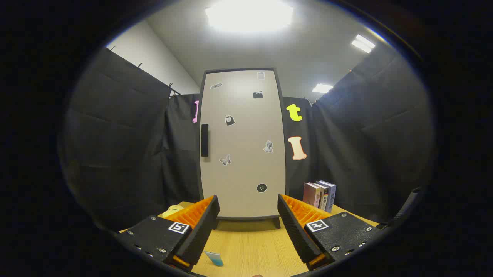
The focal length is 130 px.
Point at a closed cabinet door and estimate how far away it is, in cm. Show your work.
Position in the image: (242, 146)
Endpoints: (201, 144), (285, 143)
Apparent span = √((285 − 201)² + (144 − 143)²) = 84 px
Physical span ≈ 32.9 cm
Distance from the camera = focal length × physical span / apparent span = 130 × 32.9 / 84 = 50.9 cm
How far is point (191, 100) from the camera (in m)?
1.274
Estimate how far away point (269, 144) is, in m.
0.489
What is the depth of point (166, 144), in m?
1.075
